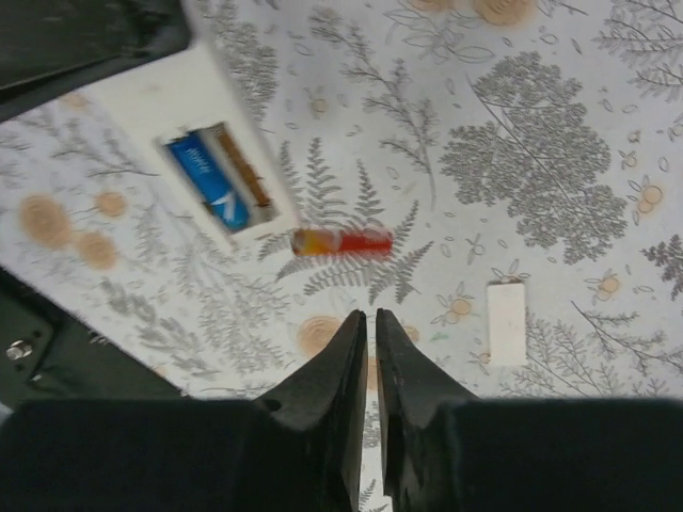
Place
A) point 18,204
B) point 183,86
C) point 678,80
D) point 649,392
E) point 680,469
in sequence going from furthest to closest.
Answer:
point 18,204, point 649,392, point 678,80, point 183,86, point 680,469

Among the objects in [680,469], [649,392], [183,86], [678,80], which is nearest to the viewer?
[680,469]

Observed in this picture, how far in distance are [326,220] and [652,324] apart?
22.2cm

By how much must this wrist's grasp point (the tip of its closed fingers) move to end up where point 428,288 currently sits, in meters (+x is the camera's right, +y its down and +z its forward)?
(0.048, 0.002, 0.155)

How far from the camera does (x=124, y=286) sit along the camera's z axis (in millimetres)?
347

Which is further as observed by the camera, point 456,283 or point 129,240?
point 129,240

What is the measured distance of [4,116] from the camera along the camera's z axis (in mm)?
116

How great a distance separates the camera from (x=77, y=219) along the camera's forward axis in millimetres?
334

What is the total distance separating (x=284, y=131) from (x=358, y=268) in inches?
3.87

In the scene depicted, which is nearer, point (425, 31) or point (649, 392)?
point (425, 31)

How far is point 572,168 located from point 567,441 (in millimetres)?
268

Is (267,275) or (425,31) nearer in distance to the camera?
(425,31)

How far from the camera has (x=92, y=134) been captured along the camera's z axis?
0.310 meters

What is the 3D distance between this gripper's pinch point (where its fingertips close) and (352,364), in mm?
53

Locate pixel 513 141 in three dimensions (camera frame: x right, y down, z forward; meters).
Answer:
(0.100, -0.067, 0.262)

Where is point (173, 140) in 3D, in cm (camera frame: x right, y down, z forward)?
(-5.3, -3.7, 15.0)

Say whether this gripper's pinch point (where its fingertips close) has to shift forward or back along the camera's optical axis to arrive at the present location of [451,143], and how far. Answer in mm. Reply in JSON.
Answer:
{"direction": "forward", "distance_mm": 121}

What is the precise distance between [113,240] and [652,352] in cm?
37.6

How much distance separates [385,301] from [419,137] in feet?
0.362

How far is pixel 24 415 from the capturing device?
0.122 feet

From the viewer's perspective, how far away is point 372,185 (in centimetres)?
28.7

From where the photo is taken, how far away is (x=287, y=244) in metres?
0.313

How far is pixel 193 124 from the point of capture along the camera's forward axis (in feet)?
0.484

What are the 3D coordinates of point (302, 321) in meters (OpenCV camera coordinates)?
(-0.027, 0.046, 0.329)

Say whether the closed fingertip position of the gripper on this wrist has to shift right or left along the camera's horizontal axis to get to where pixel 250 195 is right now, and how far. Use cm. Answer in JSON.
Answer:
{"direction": "left", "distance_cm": 4.3}

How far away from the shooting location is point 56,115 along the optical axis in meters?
0.310

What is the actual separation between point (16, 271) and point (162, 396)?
14.3 centimetres
